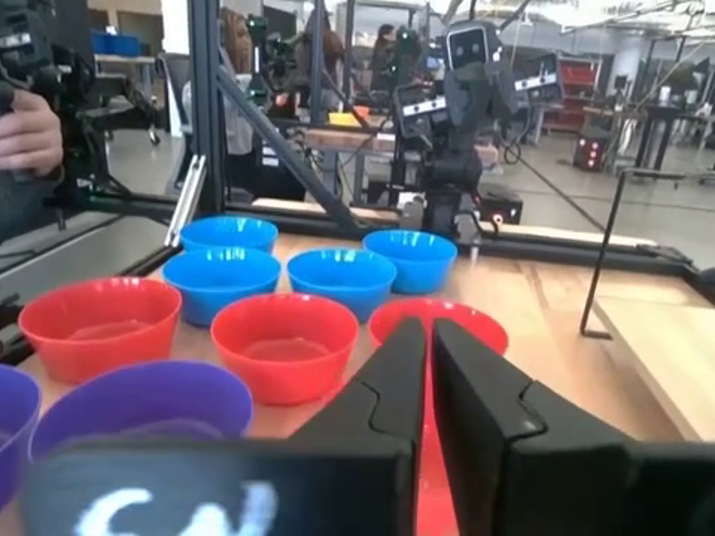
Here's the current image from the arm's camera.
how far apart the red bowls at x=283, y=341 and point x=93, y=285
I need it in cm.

Roughly 16.9 cm.

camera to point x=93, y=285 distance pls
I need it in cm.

Somewhere near 42.3 cm.

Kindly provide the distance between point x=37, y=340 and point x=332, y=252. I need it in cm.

Roughly 28.5 cm.

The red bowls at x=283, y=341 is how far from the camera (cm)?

It's 43.5 cm away.

